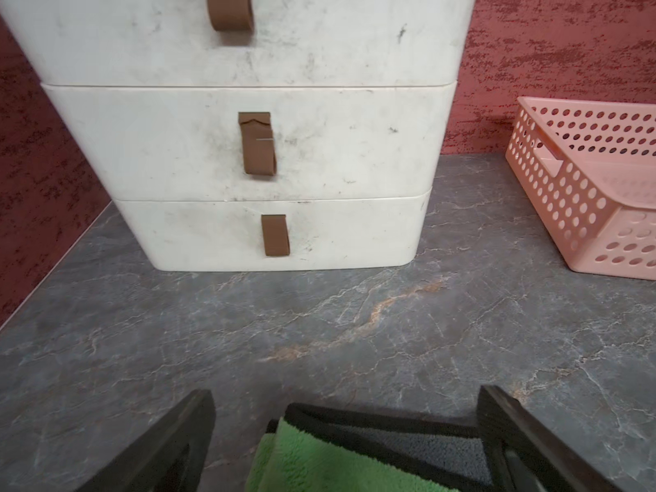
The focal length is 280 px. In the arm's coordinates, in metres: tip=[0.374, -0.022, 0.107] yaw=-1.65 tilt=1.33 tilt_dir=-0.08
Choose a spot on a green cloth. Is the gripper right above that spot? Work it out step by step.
Green cloth: at (297, 463)
Where the gripper would land: (343, 457)
Offset right in the picture ≈ -0.023 m
Offset up in the picture ≈ -0.003 m
Picture right, in the arm's axes = (cos(yaw), sin(yaw)) = (cos(-1.65), sin(-1.65)) = (-0.079, -0.997)
Picture up, in the arm's axes = (-sin(yaw), cos(yaw)) = (0.997, -0.079)
Move = offset right × picture right + offset up × picture up = -0.023 × (-0.079, -0.997) + (-0.003) × (0.997, -0.079) = (-0.001, 0.023) m
New position = tip + move = (0.374, -0.022) + (-0.001, 0.023) = (0.373, 0.001) m
Length of the move = √((-0.001)² + 0.023²) = 0.023 m
Lined up (within 0.02 m)? 0.023 ≥ 0.02, so no
